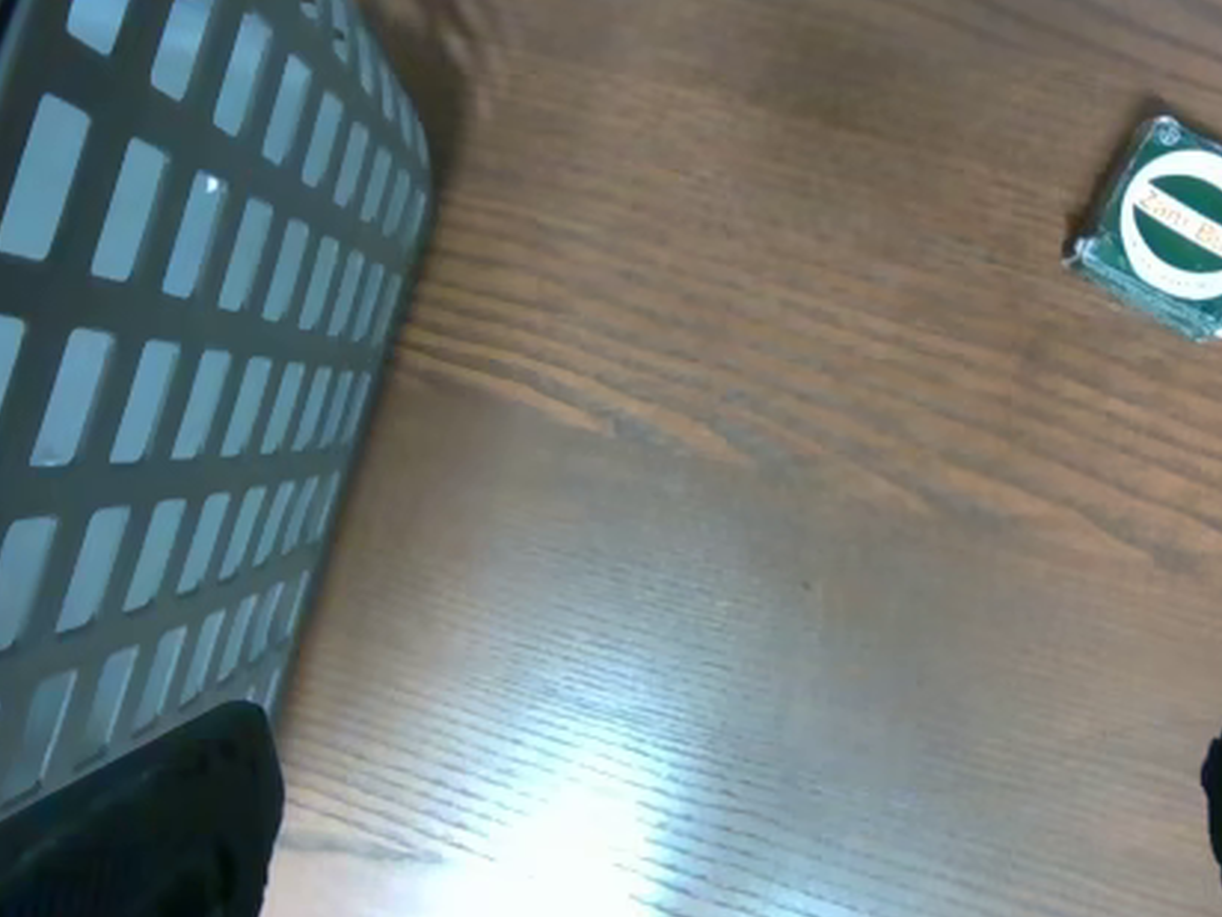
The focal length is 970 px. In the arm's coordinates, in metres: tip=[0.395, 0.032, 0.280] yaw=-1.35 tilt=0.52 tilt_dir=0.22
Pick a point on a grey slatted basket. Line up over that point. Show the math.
Grey slatted basket: pixel (105, 179)
Going straight down, the gripper lands at: (732, 554)
Error right in the picture ≈ -0.112 m
Error up in the picture ≈ 0.081 m
Picture right, in the arm's axes = (cos(yaw), sin(yaw)) = (cos(-1.35), sin(-1.35)) = (0.219, -0.976)
Picture up, in the arm's axes = (-sin(yaw), cos(yaw)) = (0.976, 0.219)
Move = error right × picture right + error up × picture up = -0.112 × (0.219, -0.976) + 0.081 × (0.976, 0.219) = (0.055, 0.127) m
Goal = tip + move = (0.395, 0.032) + (0.055, 0.127) = (0.450, 0.159) m
Length of the move = √(0.055² + 0.127²) = 0.138 m
Lined up before the move (within 0.02 m)? 0.138 ≥ 0.02, so no
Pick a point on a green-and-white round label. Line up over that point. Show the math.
Green-and-white round label: pixel (1196, 209)
Going straight down, the gripper lands at: (732, 554)
Error right in the picture ≈ 0.173 m
Error up in the picture ≈ 0.130 m
Picture right, in the arm's axes = (cos(yaw), sin(yaw)) = (cos(-1.35), sin(-1.35)) = (0.219, -0.976)
Picture up, in the arm's axes = (-sin(yaw), cos(yaw)) = (0.976, 0.219)
Move = error right × picture right + error up × picture up = 0.173 × (0.219, -0.976) + 0.130 × (0.976, 0.219) = (0.165, -0.140) m
Goal = tip + move = (0.395, 0.032) + (0.165, -0.140) = (0.560, -0.108) m
Length of the move = √(0.165² + (-0.140)²) = 0.216 m
Lined up before the move (within 0.02 m)? 0.216 ≥ 0.02, so no
